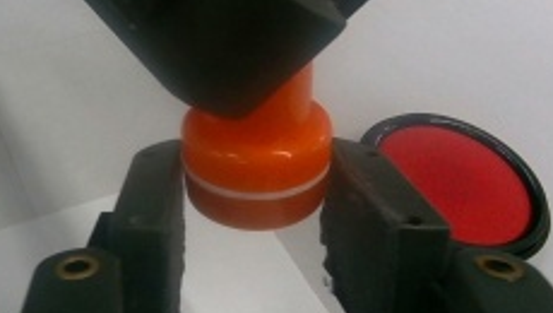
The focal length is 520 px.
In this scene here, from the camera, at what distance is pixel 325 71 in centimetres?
24.6

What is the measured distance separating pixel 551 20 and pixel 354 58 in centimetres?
13.9

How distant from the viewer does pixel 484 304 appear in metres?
0.066

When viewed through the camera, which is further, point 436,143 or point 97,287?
point 436,143

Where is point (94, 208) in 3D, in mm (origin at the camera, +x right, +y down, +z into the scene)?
(-61, 17, 169)

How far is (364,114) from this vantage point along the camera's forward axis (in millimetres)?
231

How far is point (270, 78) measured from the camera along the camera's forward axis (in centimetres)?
9.9

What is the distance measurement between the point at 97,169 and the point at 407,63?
6.25 inches

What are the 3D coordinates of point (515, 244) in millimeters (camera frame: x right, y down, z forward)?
(76, 28, 179)

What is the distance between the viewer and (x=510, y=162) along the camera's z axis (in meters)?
0.207

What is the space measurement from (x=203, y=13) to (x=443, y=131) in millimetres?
145

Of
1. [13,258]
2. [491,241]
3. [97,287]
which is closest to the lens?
[97,287]

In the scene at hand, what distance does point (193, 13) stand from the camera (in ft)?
0.308

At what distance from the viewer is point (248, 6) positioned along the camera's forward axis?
8.6cm

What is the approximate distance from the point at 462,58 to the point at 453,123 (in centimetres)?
7.4

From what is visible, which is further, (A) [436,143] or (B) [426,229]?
(A) [436,143]

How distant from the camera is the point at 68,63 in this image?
214 millimetres

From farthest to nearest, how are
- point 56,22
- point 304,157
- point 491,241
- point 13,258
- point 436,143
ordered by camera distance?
point 56,22, point 436,143, point 491,241, point 13,258, point 304,157

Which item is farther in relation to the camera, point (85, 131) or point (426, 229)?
point (85, 131)

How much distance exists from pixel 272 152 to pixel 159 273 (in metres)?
0.028

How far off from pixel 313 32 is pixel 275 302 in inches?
3.75

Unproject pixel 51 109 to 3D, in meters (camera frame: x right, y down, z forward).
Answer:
(-0.088, -0.018, 0.195)

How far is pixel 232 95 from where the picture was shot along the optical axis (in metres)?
0.099
